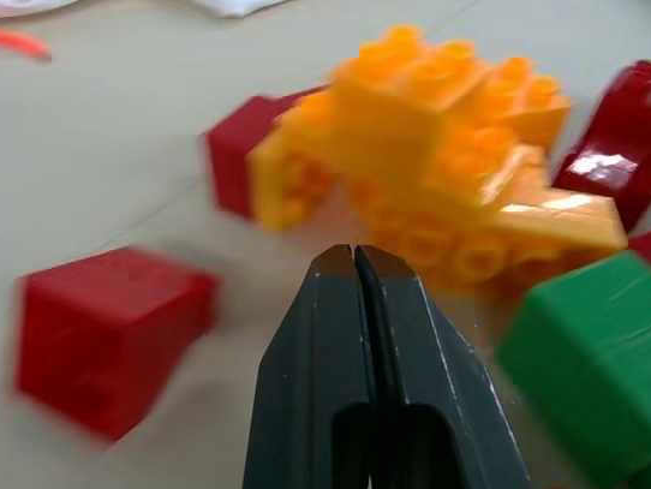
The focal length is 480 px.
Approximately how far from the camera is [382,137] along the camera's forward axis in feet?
0.380

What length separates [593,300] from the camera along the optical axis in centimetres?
10.0

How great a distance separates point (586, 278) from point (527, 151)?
0.129 feet

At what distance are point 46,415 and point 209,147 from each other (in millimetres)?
83

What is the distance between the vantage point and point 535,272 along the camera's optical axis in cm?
12.5

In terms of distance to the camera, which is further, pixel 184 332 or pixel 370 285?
pixel 184 332

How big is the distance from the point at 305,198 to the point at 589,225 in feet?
0.262

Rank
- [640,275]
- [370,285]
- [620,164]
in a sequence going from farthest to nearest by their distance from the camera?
[620,164], [640,275], [370,285]

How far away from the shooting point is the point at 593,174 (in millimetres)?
145

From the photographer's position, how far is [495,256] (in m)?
0.120

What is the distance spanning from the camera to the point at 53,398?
3.93 inches

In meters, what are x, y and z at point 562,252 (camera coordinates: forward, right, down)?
(0.118, 0.059, 0.002)

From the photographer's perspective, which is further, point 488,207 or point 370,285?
point 488,207

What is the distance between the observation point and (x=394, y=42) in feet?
0.395

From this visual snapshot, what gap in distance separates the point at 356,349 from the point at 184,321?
0.063 m

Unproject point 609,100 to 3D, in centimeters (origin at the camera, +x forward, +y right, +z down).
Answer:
(14.1, 8.6, -4.4)

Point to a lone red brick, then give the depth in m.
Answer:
[106, 334], 0.094 m

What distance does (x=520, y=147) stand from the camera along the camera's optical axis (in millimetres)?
126
